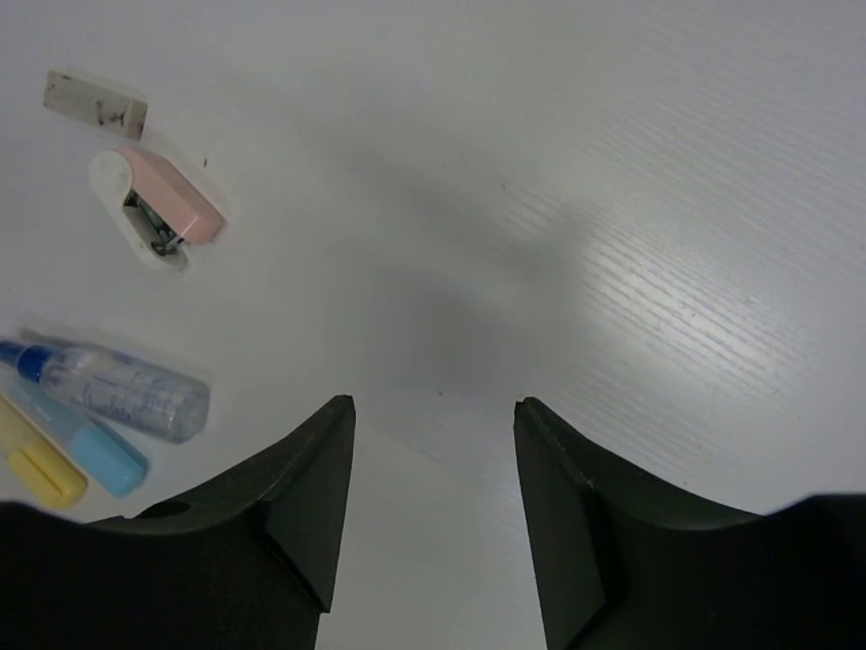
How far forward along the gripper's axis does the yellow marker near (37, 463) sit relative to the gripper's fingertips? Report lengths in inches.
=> 2.8 in
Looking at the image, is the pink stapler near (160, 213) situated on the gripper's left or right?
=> left
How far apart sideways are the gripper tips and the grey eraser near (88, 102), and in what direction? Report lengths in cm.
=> 18.8 cm to the left
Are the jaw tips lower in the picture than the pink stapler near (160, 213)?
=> yes
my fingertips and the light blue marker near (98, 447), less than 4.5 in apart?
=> no
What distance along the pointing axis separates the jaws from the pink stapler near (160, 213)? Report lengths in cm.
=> 14.0 cm
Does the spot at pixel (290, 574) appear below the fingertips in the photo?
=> yes
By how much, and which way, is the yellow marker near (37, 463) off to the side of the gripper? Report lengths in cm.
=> 24.6 cm to the left
